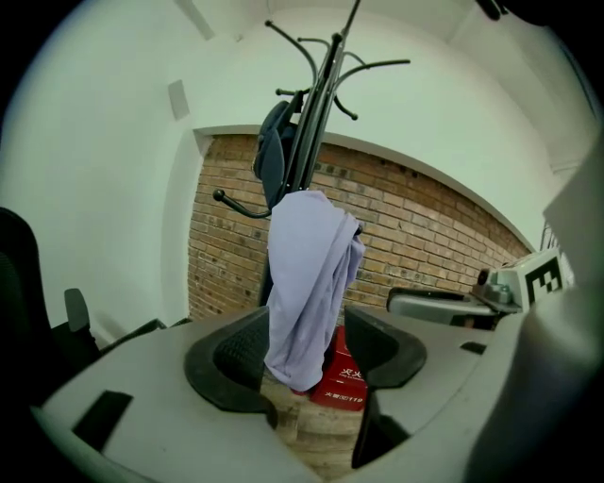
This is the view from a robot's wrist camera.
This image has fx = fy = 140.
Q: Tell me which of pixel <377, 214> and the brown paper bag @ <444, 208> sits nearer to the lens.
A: No brown paper bag in view.
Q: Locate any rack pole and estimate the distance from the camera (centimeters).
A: <315, 123>, 23.9 cm
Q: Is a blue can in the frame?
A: No.
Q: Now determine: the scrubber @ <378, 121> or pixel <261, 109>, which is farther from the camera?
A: Scrubber not visible.
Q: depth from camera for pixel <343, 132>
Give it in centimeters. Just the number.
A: 49.1
